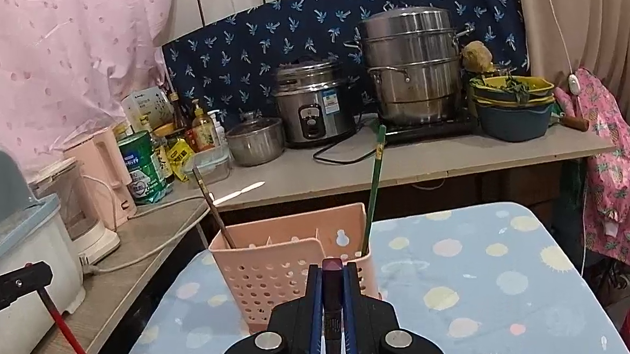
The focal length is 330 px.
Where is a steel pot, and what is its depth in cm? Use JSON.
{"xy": [254, 141], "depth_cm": 98.8}
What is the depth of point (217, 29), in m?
1.158
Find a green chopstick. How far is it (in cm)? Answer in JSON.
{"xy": [383, 129], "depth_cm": 37.3}
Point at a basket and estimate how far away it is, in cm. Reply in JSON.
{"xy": [266, 272], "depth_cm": 37.3}
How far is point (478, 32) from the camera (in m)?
1.038
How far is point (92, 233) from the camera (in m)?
0.602
